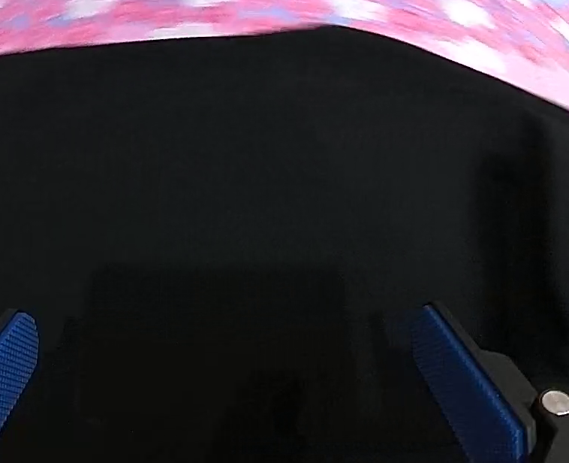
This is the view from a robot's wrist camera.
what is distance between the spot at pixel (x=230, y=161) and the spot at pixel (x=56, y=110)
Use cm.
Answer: 9.0
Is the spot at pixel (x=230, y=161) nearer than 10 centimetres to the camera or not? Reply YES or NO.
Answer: NO
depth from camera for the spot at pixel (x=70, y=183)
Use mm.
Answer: 179
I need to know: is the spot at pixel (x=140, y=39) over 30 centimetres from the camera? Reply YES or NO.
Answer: NO
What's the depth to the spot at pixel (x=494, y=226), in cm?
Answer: 18.4
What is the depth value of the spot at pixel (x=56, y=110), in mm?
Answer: 194
